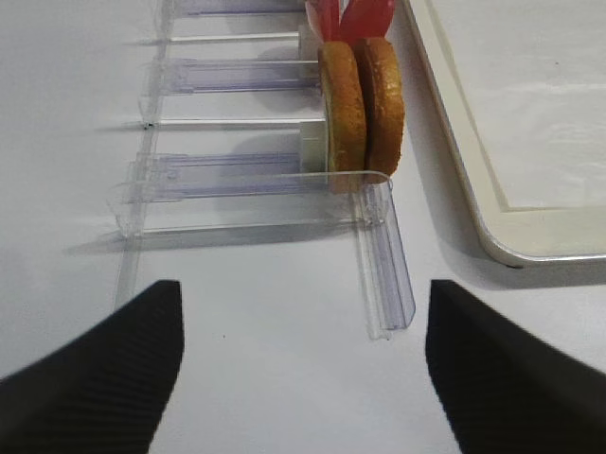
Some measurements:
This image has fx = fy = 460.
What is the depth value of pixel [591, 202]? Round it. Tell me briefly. From the lens, pixel [591, 202] is about 13 inches away.
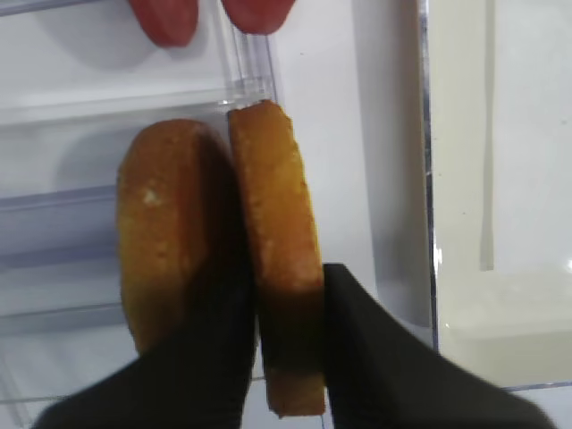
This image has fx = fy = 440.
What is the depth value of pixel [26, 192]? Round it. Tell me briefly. From the lens, pixel [26, 192] is about 8 inches away.
